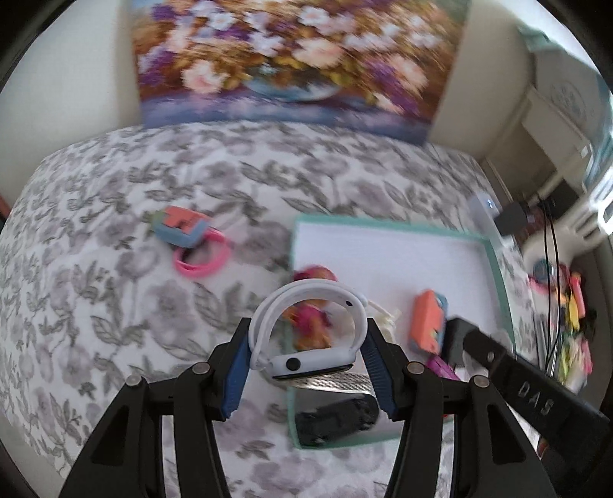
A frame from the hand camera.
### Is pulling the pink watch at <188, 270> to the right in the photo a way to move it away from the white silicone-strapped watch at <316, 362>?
no

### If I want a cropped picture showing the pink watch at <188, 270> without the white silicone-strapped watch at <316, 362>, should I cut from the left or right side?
right

